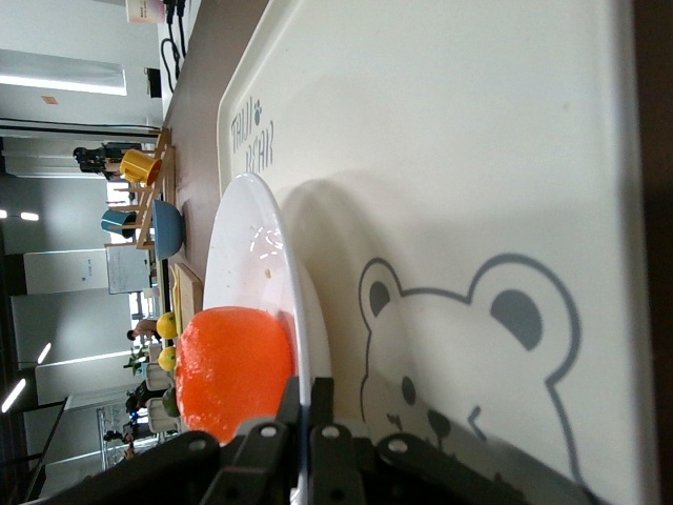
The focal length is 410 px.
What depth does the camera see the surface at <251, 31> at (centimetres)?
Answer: 32.9
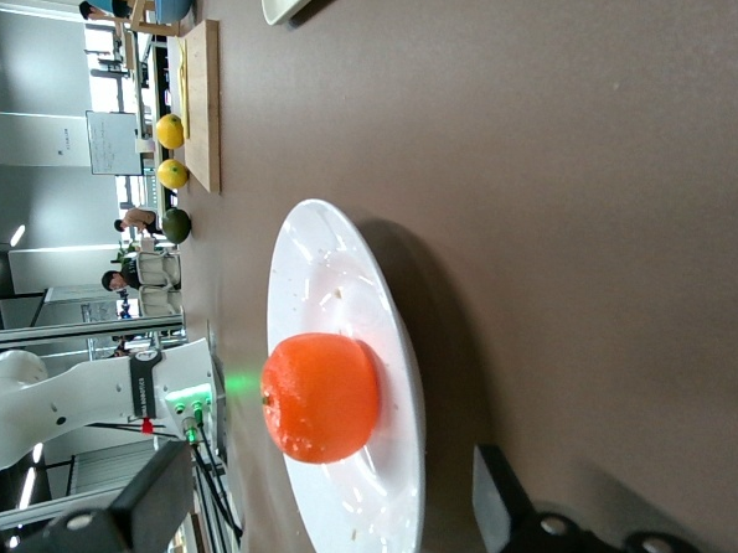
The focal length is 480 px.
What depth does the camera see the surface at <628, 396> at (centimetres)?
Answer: 13.7
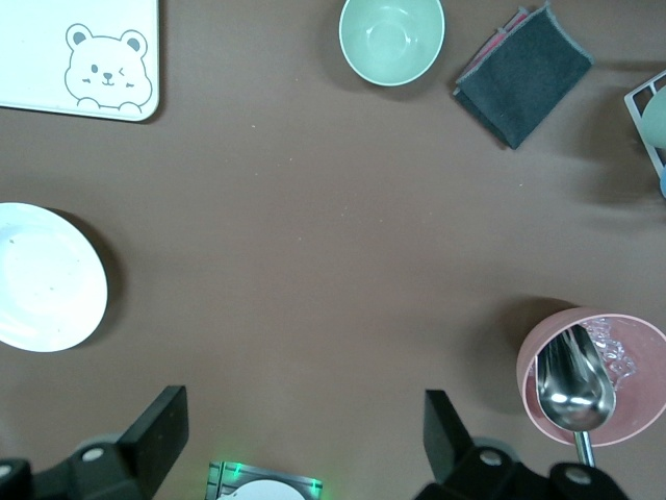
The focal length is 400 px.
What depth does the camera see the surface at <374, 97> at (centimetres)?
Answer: 52.3
